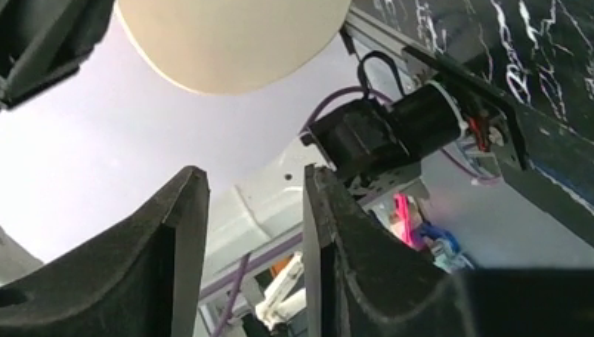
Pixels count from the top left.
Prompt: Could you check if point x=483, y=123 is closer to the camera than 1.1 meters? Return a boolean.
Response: True

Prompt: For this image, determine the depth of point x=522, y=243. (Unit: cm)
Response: 68.8 centimeters.

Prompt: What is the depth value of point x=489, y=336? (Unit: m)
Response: 0.037 meters.

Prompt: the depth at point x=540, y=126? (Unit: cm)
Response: 49.9 centimeters.

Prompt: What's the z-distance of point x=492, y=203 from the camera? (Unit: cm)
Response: 70.6 centimeters.

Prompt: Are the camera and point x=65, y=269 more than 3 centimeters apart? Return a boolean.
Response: True

